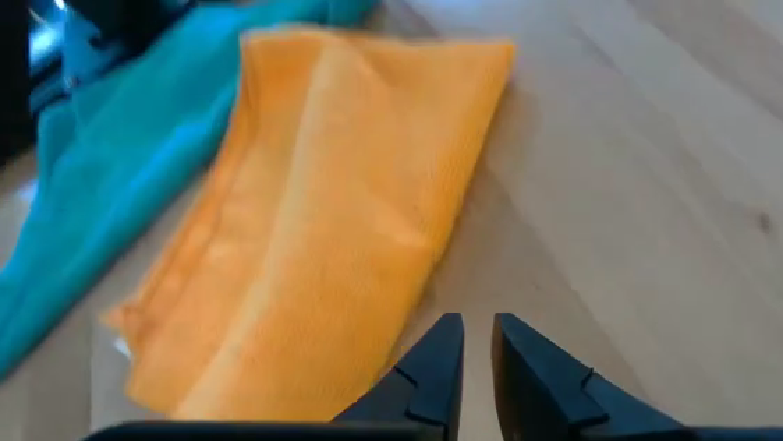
how far to strafe and how far to raise or lower to aim at the teal cloth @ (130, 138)
a) right 8.5 in and down 1.1 in
b) left 8.5 in and down 1.1 in
c) left 8.5 in and up 1.1 in
d) right 8.5 in and up 1.1 in
Answer: c
how far do the fingers have to go forward to get to the orange towel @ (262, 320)
a) 1.4 in
b) 2.1 in
Answer: b
To center the gripper on the orange towel, go left or right?
a) right
b) left
Answer: b
How far in front of the end effector tip, along its axis, is the teal cloth?
a) 52.7 in
b) 8.2 in
c) 28.3 in
d) 15.2 in
Answer: b
